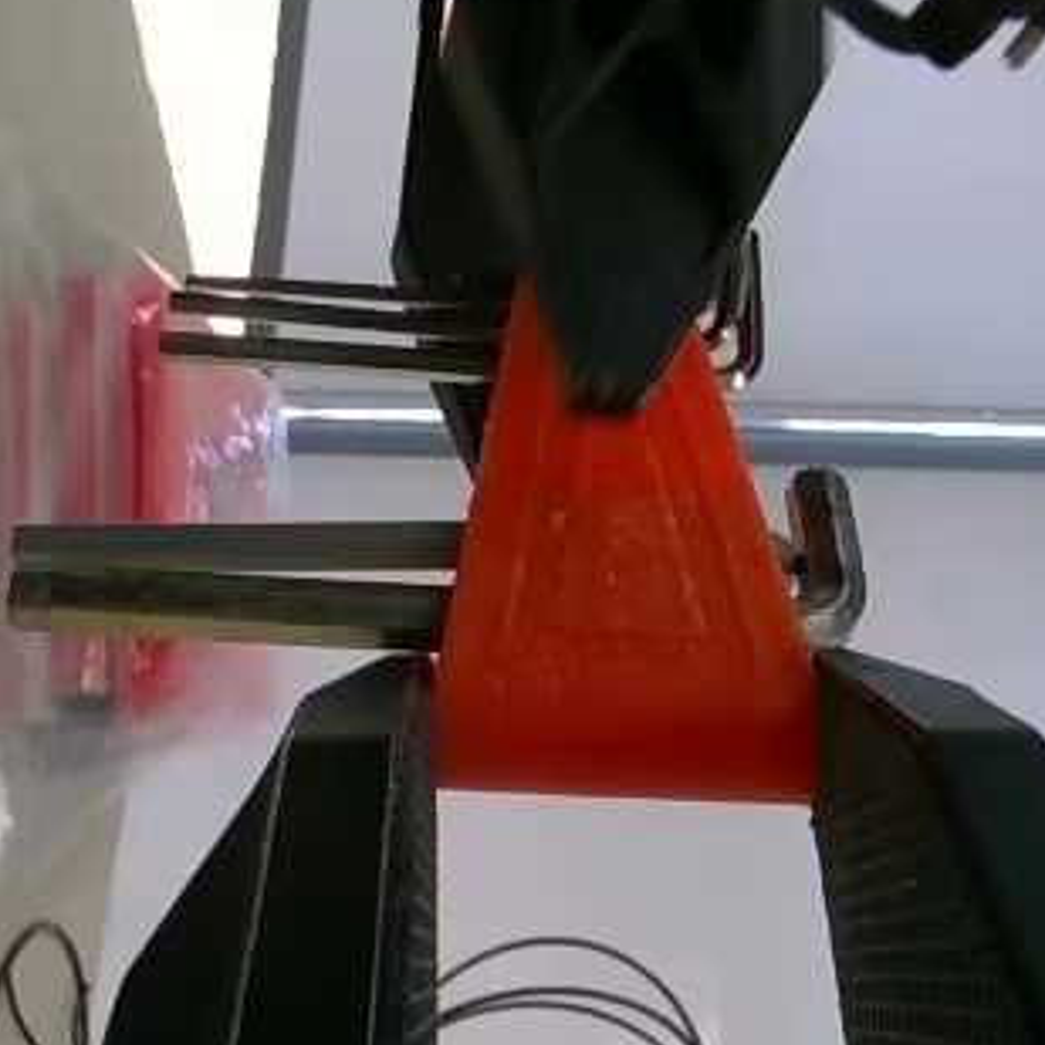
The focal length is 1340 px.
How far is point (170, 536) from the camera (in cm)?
10.9
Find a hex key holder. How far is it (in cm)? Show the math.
Pixel: (630, 610)
Endpoints: (466, 542), (780, 555)
Span in pixels = √((780 − 466)² + (555 − 542)²) = 314 px
True span ≈ 2.3 cm
Distance = focal length × true span ÷ span in pixels = 1340 × 2.3 ÷ 314 = 9.8 cm
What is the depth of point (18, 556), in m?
0.11
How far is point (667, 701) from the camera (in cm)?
9.4
